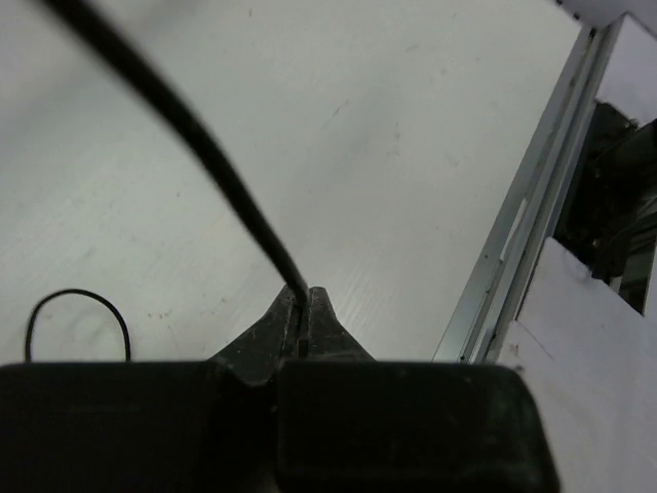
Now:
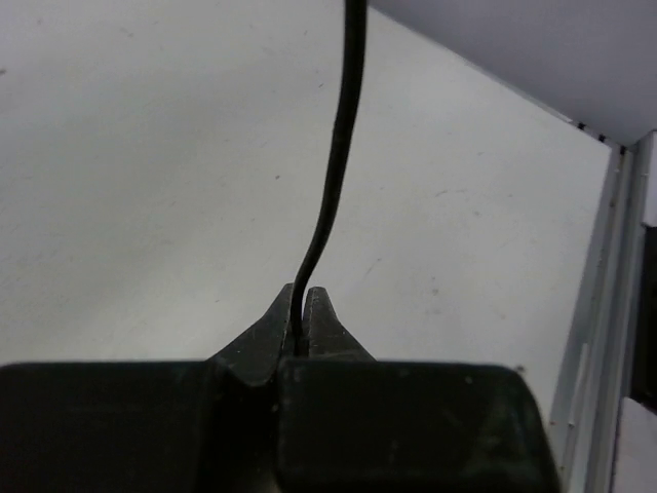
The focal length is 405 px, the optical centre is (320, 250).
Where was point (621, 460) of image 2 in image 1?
[520, 274]
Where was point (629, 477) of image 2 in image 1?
[524, 285]
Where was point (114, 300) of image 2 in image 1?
[69, 107]
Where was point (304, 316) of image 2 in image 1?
on the gripper
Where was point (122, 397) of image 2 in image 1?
on the gripper
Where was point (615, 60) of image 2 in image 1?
out of view
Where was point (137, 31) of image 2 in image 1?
out of view
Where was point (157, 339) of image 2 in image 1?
[116, 146]
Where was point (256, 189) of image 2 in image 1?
[210, 16]
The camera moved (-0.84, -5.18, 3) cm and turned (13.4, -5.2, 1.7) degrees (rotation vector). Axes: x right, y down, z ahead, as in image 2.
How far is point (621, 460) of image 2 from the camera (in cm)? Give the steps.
Match in image 1: (520, 274)
Lens distortion: small
Corrected for the turn = (520, 274) rotated by (-13.4, 5.2, -1.7) degrees = (580, 369)
Shift in y = 369 − 460 = -91 px
Pixels from centre = 369 − 250 = 119 px
Depth = (focal length × move down − pixels from centre × move ahead) / shift = (405 × (-5.18) − 119 × 3) / (-91) = (-2097.9 − 357) / (-91) = -2454.9 / (-91) = 27.0 cm
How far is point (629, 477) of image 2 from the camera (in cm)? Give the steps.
Match in image 1: (524, 285)
Lens distortion: small
Corrected for the turn = (524, 285) rotated by (-13.4, 5.2, -1.7) degrees = (587, 382)
Shift in y = 382 − 477 = -95 px
Pixels from centre = 382 − 250 = 132 px
Depth = (focal length × move down − pixels from centre × move ahead) / shift = (405 × (-5.18) − 132 × 3) / (-95) = (-2097.9 − 396) / (-95) = -2493.9 / (-95) = 26.3 cm
